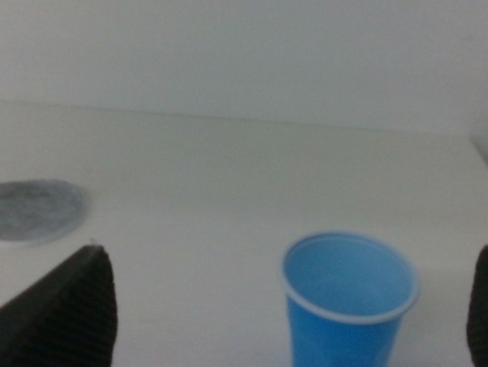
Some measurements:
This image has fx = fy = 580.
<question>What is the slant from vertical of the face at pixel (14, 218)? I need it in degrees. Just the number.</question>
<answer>88</answer>
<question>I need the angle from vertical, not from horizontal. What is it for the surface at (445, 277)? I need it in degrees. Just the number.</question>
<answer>90</answer>
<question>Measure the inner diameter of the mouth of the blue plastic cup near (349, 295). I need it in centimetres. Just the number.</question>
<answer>6.5</answer>
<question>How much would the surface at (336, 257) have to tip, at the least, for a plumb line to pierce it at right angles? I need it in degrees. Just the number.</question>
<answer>83</answer>
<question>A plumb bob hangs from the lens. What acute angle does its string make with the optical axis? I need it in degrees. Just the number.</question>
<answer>61</answer>
